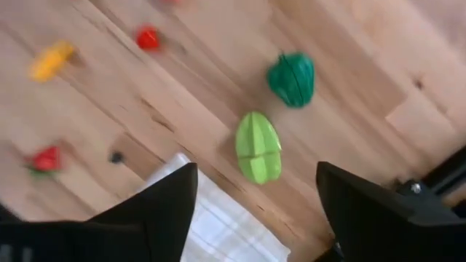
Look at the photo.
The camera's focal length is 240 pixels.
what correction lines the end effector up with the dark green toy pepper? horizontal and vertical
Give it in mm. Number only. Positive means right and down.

(+38, -27)

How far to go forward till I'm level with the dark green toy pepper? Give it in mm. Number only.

131

